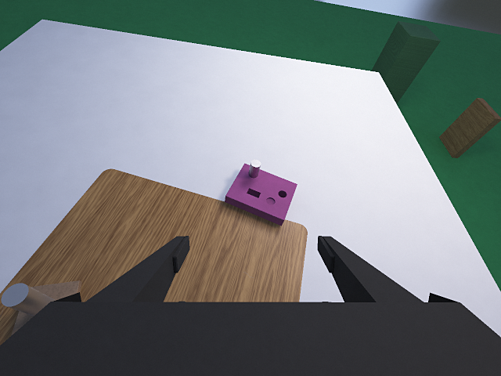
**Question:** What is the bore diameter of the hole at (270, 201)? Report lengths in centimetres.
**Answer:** 1.6 centimetres

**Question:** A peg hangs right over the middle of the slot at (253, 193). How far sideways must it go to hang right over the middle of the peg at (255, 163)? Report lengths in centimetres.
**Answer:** 4.5 centimetres

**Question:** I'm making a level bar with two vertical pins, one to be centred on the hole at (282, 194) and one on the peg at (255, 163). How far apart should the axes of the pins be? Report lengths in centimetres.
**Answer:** 6.8 centimetres

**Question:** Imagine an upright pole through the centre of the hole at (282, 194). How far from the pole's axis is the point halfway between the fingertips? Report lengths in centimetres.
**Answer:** 23.3 centimetres

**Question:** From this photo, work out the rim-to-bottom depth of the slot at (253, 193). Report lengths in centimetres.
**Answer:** 1.4 centimetres

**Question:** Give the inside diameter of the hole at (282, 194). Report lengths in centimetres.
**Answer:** 1.6 centimetres

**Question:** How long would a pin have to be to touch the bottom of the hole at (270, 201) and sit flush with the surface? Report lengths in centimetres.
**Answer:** 0.4 centimetres

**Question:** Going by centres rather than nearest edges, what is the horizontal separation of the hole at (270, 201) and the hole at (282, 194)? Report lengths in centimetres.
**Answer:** 2.9 centimetres

